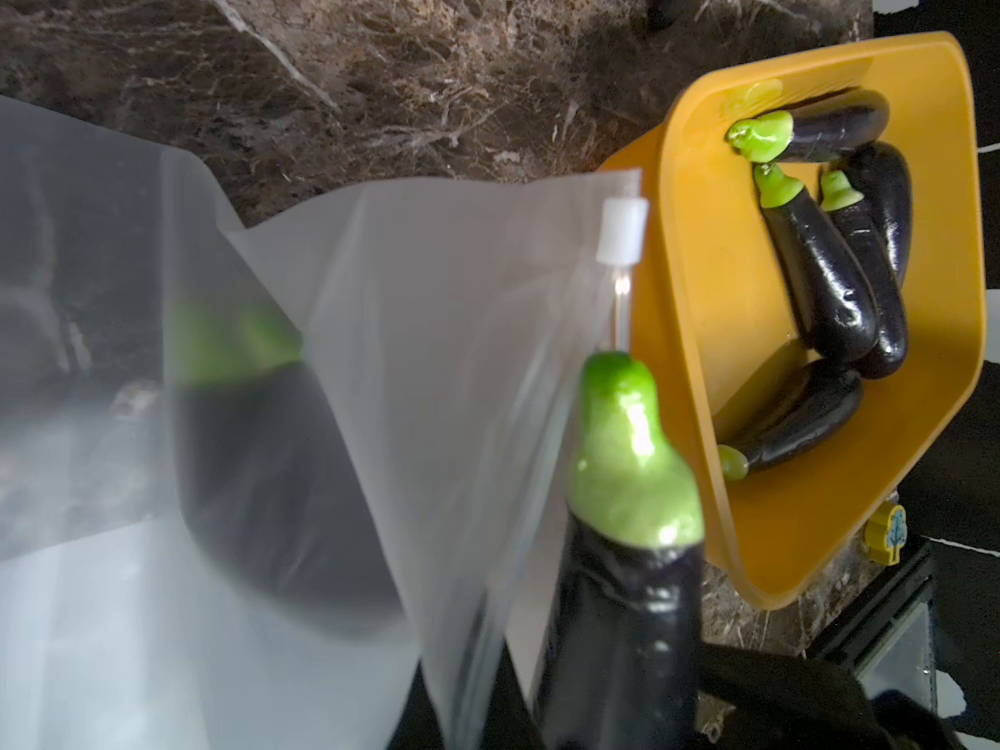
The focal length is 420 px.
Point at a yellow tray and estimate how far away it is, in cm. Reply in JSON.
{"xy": [715, 339], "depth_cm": 29.6}
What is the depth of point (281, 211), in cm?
17.3
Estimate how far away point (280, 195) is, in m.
0.173
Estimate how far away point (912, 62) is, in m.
0.285
